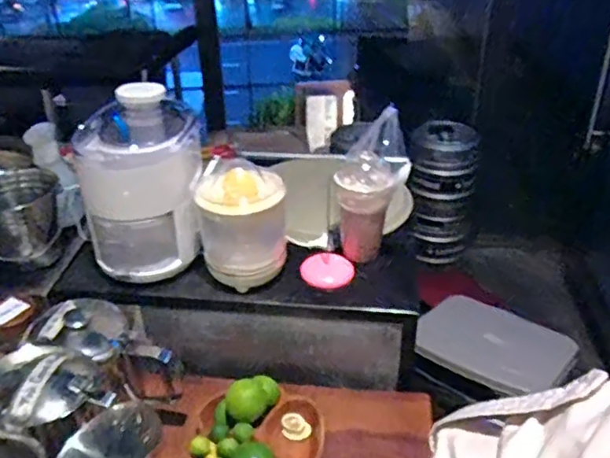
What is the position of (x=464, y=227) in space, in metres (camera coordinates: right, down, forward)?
(0.554, -0.004, 2.049)

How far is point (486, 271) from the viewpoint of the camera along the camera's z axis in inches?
82.78

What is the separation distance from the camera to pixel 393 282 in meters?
0.997

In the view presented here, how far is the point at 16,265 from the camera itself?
3.106ft

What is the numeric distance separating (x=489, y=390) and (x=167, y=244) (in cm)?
71.4

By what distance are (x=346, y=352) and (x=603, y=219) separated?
4.461 ft

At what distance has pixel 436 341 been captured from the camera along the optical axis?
4.014 feet

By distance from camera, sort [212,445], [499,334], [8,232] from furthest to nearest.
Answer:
[499,334] → [8,232] → [212,445]

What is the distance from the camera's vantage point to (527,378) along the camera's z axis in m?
1.149

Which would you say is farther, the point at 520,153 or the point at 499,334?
the point at 520,153

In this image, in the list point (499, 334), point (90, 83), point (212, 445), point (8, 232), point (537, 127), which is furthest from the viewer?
point (90, 83)

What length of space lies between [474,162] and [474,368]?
0.957 m

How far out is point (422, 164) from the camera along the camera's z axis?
6.462ft

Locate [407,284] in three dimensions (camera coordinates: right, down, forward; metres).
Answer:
(0.175, 0.095, 1.010)

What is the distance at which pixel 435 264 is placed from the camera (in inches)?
83.07

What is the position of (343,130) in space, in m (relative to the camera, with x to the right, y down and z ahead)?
(0.133, -0.337, 2.025)

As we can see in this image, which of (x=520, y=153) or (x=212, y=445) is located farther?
(x=520, y=153)

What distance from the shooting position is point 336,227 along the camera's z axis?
97.7cm

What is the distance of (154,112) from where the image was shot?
93.9 centimetres

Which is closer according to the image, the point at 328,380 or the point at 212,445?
the point at 212,445

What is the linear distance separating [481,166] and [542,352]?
0.863m

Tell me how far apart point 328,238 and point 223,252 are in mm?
184

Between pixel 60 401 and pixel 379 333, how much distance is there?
0.464 m
